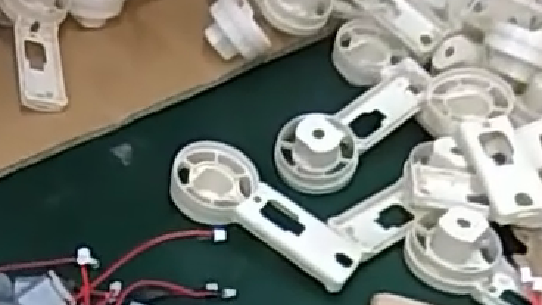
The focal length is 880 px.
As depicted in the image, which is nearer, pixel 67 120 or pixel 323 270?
pixel 323 270

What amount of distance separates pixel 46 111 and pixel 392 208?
0.180 meters

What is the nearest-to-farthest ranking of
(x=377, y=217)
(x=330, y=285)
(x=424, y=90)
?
(x=330, y=285)
(x=377, y=217)
(x=424, y=90)

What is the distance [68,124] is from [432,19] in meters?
0.215

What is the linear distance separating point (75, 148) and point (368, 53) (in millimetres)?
182

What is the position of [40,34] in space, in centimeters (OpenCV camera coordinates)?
(-12.7, -6.6, 47.2)

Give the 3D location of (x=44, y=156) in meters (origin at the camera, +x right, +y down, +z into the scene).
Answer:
(-0.113, 0.002, 0.430)

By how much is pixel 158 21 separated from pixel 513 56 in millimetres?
200

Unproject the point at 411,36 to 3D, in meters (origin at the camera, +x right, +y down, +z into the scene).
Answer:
(0.077, -0.065, 0.508)

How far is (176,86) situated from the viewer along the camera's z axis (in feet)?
1.567

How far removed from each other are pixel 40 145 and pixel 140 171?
5.3 cm

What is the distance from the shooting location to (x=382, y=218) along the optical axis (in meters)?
0.434

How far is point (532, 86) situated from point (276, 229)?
167mm

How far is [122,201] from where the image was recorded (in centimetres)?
42.6

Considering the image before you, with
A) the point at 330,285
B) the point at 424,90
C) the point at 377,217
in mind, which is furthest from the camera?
the point at 424,90

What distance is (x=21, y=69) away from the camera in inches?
17.87

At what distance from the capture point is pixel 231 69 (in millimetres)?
498

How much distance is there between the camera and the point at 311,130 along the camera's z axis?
0.440 metres

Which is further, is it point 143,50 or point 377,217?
point 143,50

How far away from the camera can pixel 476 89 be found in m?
0.468

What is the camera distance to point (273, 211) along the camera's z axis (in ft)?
1.328

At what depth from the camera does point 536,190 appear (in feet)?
1.389

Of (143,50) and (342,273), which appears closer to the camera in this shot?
(342,273)
